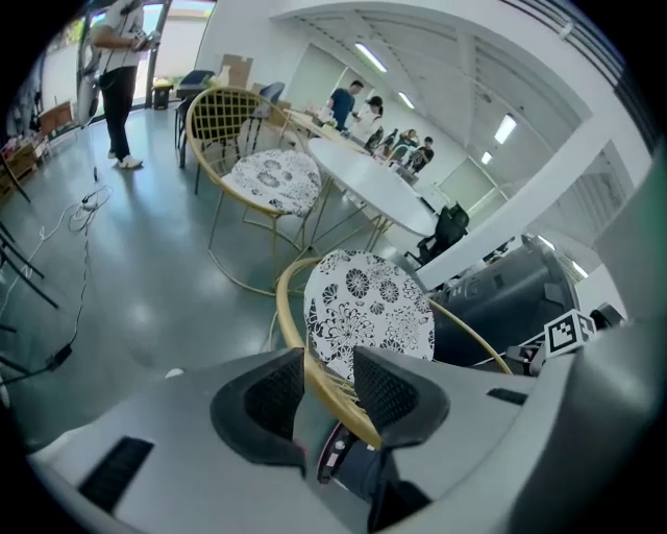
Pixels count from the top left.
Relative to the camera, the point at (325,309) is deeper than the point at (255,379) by 24.6 cm.
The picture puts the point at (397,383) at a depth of 6.7 cm.
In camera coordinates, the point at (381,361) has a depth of 8.3 cm.
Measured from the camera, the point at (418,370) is 6.5 cm away.
